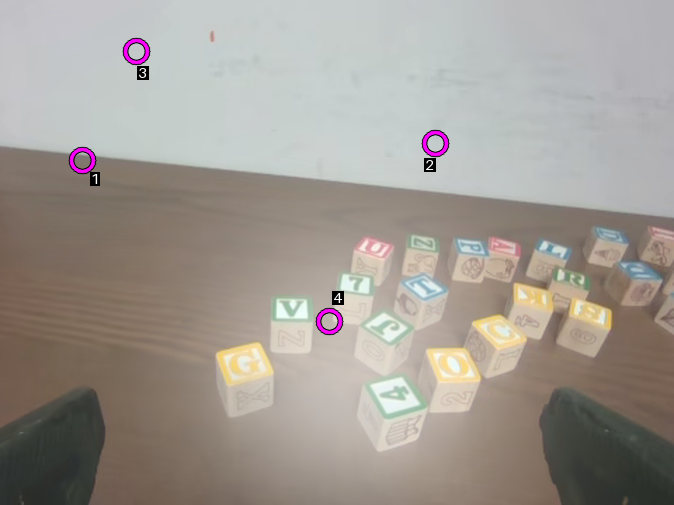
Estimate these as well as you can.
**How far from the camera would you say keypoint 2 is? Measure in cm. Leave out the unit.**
59.2

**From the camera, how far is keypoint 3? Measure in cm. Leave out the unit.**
55.3

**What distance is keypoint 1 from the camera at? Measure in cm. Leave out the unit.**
60.3

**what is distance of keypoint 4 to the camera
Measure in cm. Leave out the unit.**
37.0

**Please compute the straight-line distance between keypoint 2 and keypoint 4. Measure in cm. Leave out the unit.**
32.5

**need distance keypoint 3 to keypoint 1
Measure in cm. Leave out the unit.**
16.6

